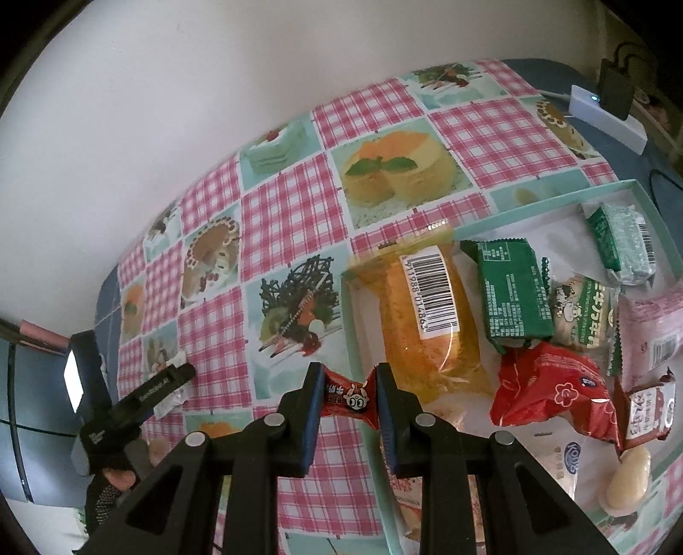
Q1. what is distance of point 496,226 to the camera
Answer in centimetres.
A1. about 16 centimetres

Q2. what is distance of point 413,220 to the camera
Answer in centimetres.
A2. about 21 centimetres

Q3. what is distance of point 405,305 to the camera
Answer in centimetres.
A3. about 14 centimetres

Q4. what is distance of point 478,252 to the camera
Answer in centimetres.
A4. about 15 centimetres

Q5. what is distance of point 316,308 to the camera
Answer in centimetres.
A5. about 22 centimetres

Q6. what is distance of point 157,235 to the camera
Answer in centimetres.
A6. about 36 centimetres

